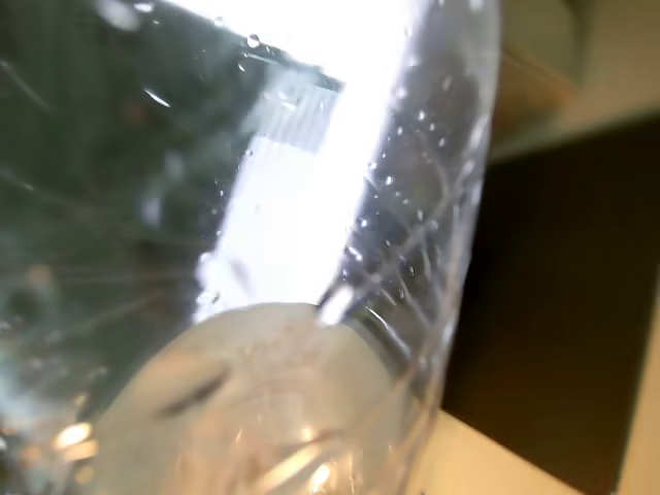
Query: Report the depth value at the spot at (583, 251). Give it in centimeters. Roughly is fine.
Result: Roughly 22 centimeters.
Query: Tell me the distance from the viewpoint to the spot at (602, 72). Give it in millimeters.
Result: Somewhere near 235 millimeters.
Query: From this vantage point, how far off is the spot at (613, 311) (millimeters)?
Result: 201 millimeters from the camera.
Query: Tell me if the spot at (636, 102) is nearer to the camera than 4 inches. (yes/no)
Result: no
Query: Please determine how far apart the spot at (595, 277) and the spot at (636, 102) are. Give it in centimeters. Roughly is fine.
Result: approx 10 centimeters
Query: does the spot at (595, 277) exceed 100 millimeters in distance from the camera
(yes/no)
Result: yes
